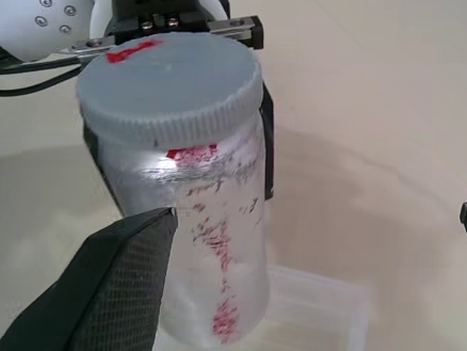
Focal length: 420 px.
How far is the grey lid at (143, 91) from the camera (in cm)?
10.7
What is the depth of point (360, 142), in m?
0.359
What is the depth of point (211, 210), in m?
0.118
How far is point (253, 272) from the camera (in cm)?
14.6
